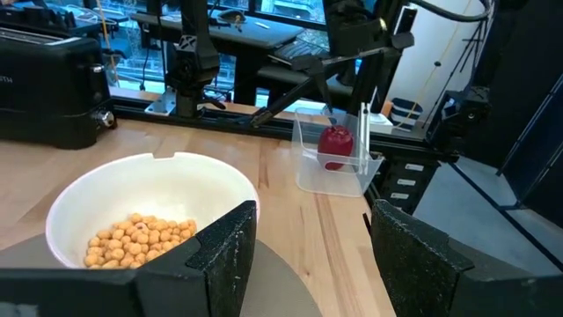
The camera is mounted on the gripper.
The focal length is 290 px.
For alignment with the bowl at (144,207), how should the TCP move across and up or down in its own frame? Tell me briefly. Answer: The gripper should go 0.175 m left and 0.109 m down.
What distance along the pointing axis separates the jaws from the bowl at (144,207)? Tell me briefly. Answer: 0.198 m from the fingertips.
